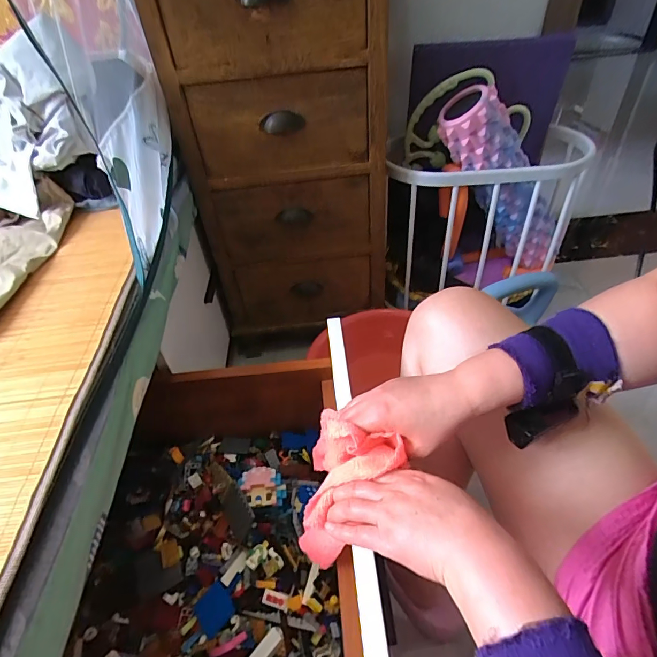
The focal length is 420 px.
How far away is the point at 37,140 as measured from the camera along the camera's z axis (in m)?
0.642

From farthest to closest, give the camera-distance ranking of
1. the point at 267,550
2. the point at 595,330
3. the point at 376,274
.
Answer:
1. the point at 376,274
2. the point at 267,550
3. the point at 595,330

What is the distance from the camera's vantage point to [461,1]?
850 mm

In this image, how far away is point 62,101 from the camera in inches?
23.75

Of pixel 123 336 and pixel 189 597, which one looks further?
pixel 189 597

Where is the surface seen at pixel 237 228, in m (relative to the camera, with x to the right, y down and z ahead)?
(-0.192, -0.211, 0.875)

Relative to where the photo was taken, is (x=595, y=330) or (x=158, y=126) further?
(x=158, y=126)

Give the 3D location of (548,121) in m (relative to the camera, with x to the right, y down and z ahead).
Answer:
(0.480, -0.453, 0.910)

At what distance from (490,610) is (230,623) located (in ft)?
1.367

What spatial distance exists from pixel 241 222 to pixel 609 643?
81.8cm

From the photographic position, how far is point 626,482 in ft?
1.400

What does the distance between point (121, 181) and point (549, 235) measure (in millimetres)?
873

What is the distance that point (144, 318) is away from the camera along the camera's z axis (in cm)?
55.4

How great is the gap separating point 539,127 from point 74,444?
3.371 ft

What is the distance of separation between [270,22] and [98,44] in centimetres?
46.1

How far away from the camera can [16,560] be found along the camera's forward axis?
11.87 inches

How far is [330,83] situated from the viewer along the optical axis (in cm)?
68.2

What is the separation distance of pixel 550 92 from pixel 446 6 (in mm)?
272

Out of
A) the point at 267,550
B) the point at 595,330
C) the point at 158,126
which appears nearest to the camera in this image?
the point at 595,330

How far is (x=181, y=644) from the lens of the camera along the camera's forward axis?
0.540 meters

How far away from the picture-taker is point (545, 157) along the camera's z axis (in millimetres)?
994

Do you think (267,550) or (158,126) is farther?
(158,126)

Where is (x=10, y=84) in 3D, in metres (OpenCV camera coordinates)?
(-0.462, -0.355, 0.606)
